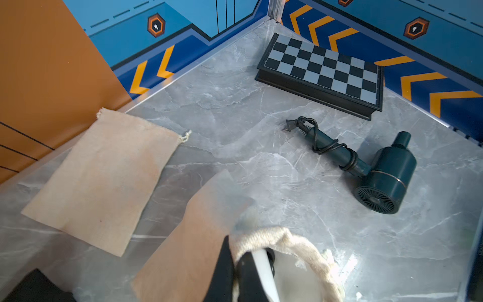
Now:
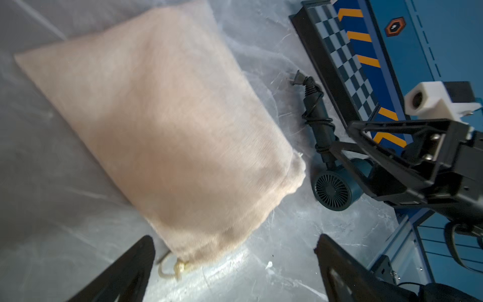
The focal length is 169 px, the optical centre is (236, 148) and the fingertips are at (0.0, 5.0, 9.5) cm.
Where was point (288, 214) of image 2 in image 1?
[350, 241]
